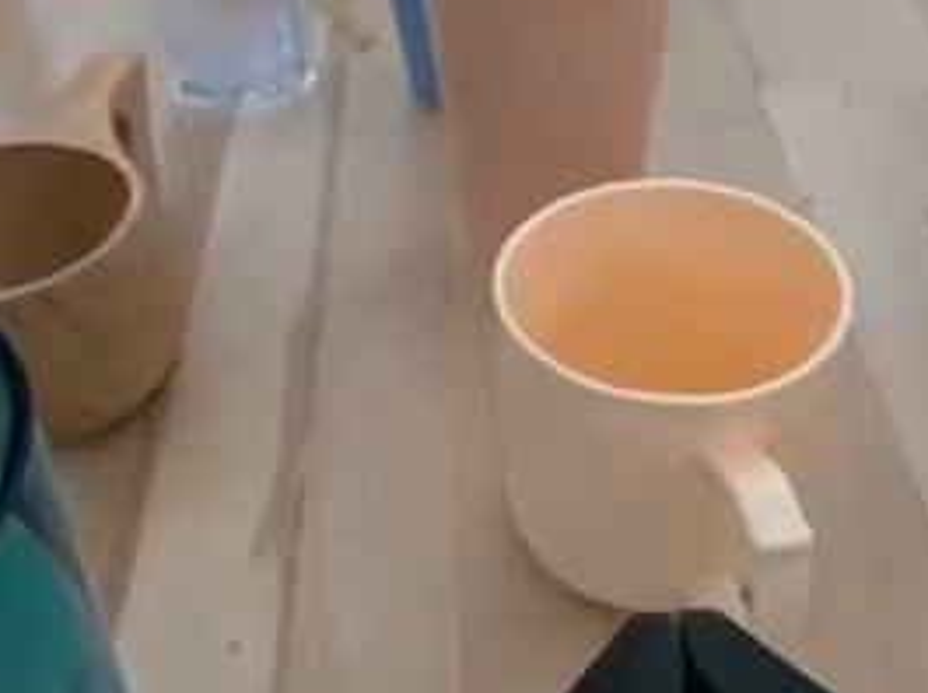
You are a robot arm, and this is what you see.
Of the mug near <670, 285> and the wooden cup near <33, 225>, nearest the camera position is the mug.
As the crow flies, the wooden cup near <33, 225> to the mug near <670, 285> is 21.6 cm.
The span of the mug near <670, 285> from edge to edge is 7.1 cm.
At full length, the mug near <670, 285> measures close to 11.3 cm.
